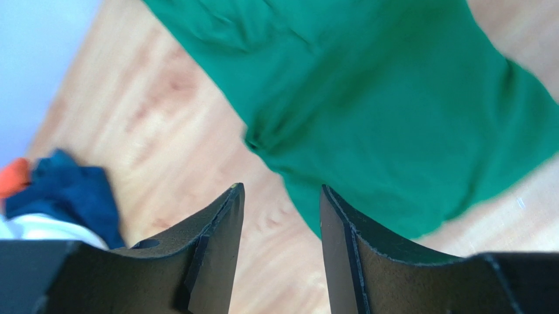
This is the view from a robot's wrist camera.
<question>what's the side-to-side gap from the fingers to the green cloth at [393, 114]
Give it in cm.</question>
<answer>8.4 centimetres right</answer>
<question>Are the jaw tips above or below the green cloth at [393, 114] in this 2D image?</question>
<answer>below</answer>
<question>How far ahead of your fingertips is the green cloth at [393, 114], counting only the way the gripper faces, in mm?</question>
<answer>around 85 millimetres</answer>
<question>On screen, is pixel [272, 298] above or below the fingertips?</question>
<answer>below</answer>
